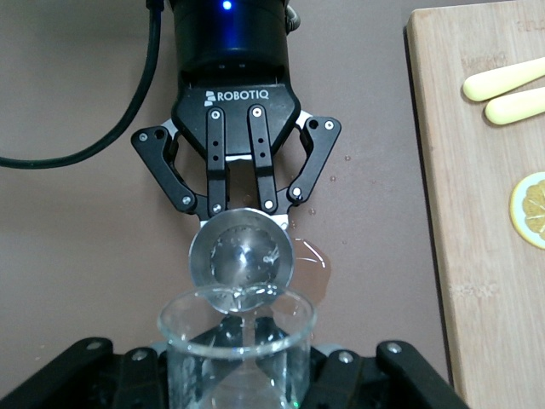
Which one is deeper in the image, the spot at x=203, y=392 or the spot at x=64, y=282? Looks like the spot at x=64, y=282.
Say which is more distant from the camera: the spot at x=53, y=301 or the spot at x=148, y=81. The spot at x=53, y=301 lies farther out.
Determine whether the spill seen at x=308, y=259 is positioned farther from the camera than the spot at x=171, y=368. yes
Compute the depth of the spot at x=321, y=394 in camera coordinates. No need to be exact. 0.09 metres or so.
